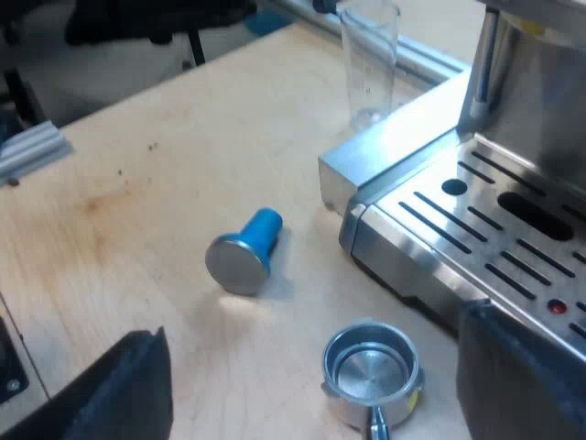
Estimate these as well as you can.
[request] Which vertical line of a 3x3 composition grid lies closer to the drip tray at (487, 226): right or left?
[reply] right
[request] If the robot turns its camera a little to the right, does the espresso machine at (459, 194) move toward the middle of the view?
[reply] yes
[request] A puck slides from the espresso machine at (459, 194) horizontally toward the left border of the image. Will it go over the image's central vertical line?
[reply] yes
